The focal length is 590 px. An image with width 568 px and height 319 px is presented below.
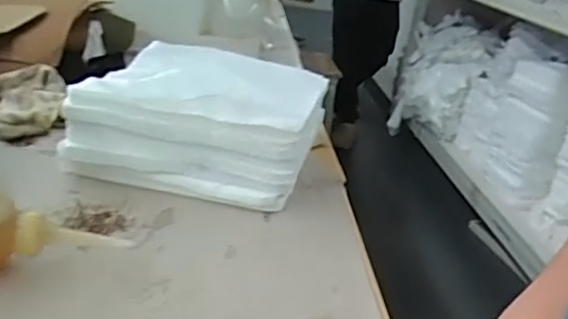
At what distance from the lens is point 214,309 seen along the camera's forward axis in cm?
39.1

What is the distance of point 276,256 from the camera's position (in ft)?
1.504

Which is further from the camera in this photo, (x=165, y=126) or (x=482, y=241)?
(x=482, y=241)

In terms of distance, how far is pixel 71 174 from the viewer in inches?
21.69

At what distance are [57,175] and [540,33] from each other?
2.148 meters

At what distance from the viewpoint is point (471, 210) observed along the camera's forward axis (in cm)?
225.1

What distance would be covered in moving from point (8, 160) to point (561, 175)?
70.49 inches

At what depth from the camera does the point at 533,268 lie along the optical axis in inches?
77.56

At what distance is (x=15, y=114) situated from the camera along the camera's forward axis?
63.8 centimetres

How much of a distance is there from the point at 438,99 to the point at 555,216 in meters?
0.900

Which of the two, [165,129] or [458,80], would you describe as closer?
[165,129]

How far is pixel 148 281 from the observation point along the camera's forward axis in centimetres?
41.0

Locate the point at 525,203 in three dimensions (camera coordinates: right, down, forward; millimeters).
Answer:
(810, 146, 1995)

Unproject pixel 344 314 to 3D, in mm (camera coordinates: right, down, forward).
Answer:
(40, 103, 396)

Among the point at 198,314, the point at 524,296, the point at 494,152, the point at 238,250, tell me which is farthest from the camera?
the point at 494,152

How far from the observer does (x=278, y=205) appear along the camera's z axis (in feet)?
1.729

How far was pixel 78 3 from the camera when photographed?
90.1 cm

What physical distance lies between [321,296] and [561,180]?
174.7cm

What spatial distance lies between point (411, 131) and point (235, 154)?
2.370 metres

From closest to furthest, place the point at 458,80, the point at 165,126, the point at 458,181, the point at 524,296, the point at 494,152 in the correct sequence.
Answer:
the point at 524,296, the point at 165,126, the point at 494,152, the point at 458,181, the point at 458,80

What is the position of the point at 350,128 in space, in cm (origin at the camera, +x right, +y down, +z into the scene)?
(32.9, -15.4, 296.4)

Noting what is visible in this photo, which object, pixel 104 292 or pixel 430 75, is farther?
pixel 430 75

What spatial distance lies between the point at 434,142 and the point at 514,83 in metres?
0.517
